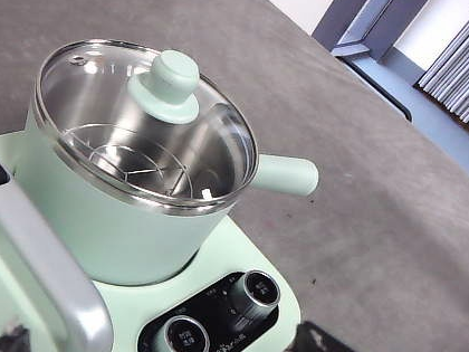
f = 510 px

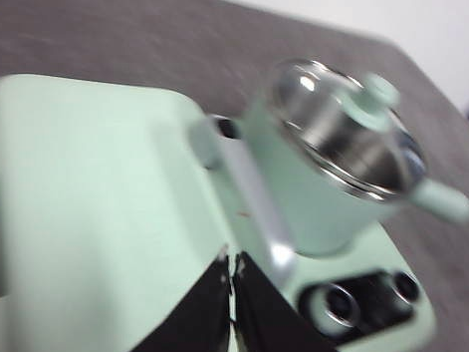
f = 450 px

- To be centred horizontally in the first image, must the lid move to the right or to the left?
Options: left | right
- right
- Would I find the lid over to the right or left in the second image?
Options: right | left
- right
